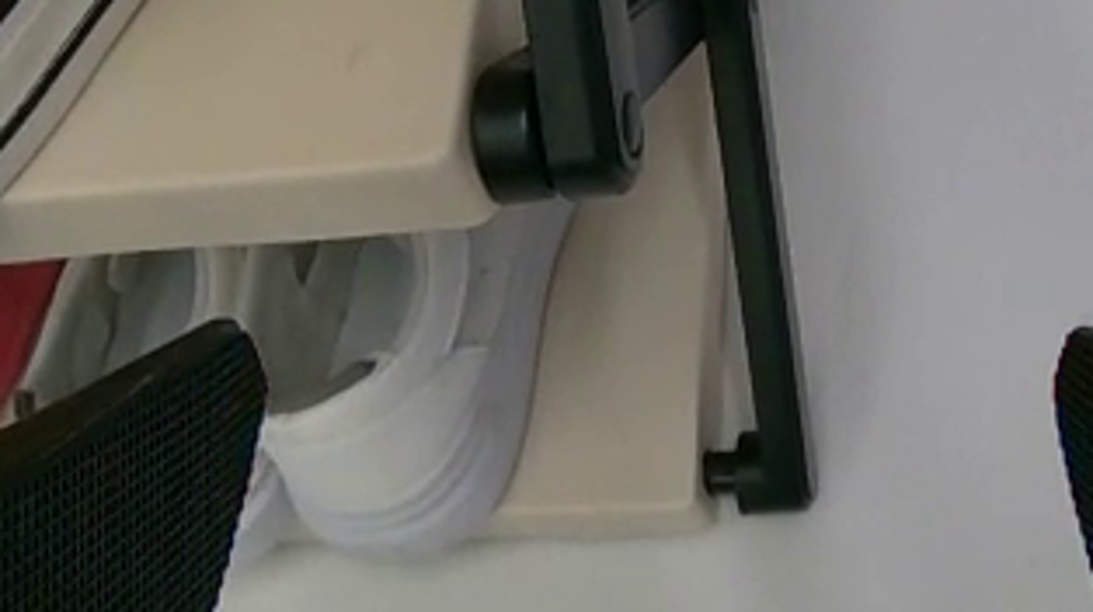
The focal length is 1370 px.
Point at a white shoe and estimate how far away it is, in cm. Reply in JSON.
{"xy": [395, 453], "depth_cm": 38.1}
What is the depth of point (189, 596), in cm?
12.8
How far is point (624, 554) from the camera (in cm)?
43.3
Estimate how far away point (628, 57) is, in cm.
25.3
